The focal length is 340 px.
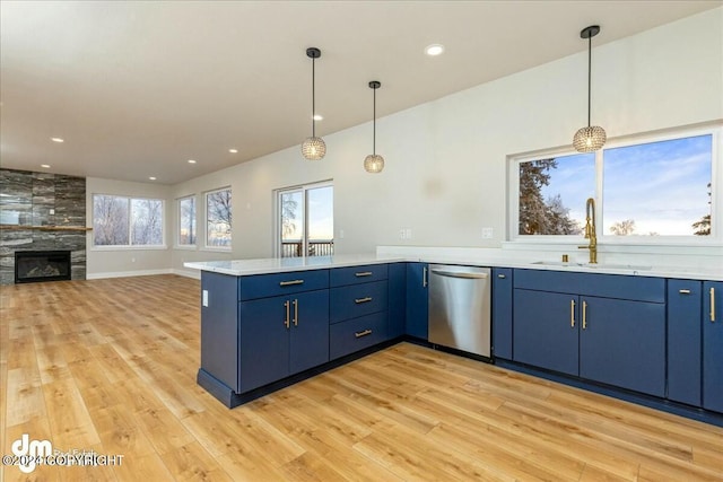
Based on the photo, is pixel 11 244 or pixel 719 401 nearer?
pixel 719 401

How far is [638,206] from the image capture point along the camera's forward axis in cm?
276

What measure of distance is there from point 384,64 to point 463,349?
2695 millimetres

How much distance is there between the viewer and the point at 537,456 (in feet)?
5.54

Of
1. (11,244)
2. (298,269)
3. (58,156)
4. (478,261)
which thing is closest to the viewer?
(298,269)

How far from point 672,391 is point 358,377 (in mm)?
2048

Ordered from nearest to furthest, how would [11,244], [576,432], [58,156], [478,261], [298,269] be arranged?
[576,432] < [298,269] < [478,261] < [58,156] < [11,244]

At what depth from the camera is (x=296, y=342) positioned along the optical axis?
2.50m

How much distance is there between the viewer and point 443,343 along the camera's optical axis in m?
3.17

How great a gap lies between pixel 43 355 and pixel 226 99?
309 cm

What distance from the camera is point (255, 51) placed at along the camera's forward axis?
2.85 m

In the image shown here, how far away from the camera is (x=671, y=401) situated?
2117mm

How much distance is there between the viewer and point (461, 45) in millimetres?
2783

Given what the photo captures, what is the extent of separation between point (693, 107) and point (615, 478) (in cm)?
255

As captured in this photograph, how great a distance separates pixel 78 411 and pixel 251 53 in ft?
9.52

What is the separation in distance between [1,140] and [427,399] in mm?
7498

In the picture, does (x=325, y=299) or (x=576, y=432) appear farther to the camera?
(x=325, y=299)

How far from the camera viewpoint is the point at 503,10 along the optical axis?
235 centimetres

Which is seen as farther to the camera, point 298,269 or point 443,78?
point 443,78

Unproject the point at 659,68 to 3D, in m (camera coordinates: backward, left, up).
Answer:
(-2.55, -2.26, 1.31)

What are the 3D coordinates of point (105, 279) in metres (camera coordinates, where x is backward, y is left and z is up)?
(-8.61, 6.54, -0.98)

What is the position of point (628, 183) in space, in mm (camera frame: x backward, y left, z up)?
(-2807, -2227, 480)

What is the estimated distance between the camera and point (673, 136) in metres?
2.60
